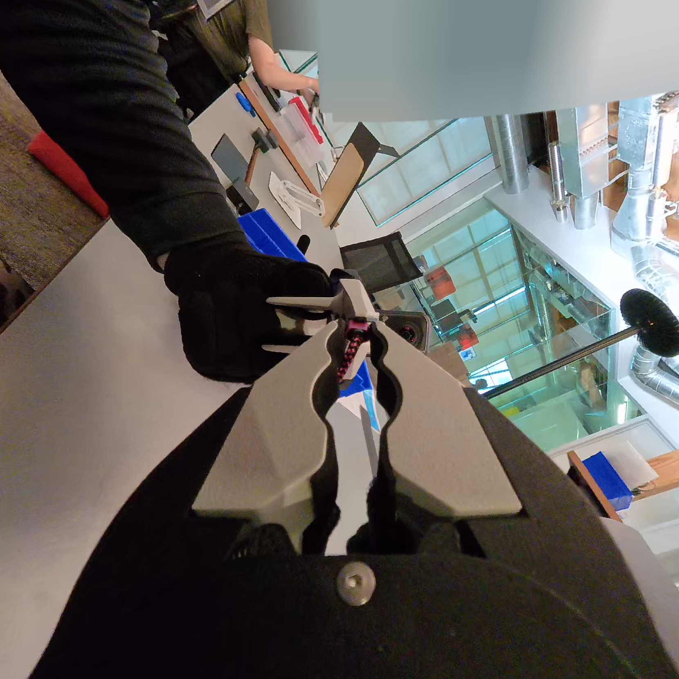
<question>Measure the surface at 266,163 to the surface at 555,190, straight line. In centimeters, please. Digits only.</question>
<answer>379.8</answer>
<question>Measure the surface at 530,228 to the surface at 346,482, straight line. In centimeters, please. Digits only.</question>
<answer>463.4</answer>
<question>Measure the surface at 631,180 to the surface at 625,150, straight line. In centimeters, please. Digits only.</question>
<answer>27.0</answer>
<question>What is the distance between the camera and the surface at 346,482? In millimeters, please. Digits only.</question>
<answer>545</answer>
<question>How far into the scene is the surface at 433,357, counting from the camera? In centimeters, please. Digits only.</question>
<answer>382.2</answer>
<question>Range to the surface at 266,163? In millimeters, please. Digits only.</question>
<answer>1266</answer>
